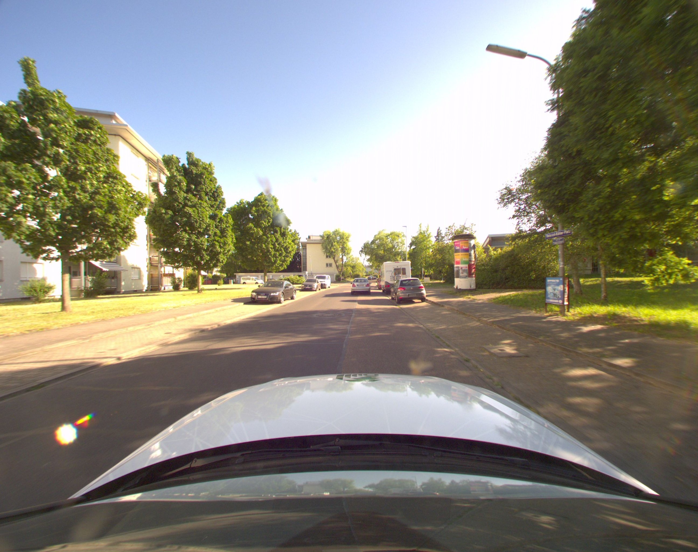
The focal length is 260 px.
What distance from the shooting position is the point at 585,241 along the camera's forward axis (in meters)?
6.54

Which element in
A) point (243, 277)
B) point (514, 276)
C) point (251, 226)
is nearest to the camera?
point (514, 276)

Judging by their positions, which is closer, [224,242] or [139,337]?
[139,337]

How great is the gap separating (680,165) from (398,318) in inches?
298

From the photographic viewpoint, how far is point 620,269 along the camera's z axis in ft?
27.6

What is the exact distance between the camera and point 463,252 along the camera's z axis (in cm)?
1869

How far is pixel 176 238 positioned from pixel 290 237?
54.3 ft

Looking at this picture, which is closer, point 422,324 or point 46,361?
point 46,361

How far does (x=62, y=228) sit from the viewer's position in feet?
30.8

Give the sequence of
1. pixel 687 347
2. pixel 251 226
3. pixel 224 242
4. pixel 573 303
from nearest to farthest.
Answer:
pixel 687 347 < pixel 573 303 < pixel 224 242 < pixel 251 226

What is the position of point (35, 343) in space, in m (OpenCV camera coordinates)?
(-7.33, 1.56, 6.02)

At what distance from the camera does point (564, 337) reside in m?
5.78

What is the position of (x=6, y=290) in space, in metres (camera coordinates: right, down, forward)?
(-24.92, 1.12, 18.71)

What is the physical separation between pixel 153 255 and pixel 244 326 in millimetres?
35009

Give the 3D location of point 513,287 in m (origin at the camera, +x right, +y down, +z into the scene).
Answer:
(11.95, 1.00, 19.59)

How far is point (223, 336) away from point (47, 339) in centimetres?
398

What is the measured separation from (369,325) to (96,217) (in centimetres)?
1086

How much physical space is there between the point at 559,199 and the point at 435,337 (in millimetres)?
4876

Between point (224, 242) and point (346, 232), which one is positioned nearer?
point (224, 242)

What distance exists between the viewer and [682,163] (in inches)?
142

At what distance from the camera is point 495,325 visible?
7858mm

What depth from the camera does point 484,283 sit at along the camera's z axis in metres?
21.2

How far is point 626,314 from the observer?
7.62m
